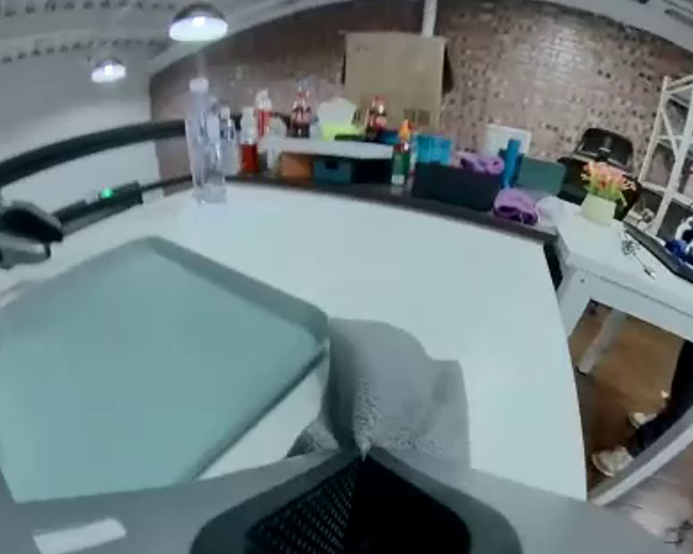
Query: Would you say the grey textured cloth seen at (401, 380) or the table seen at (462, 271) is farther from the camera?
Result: the table
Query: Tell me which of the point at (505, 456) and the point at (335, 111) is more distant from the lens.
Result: the point at (335, 111)
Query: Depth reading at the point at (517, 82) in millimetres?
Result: 1802 mm
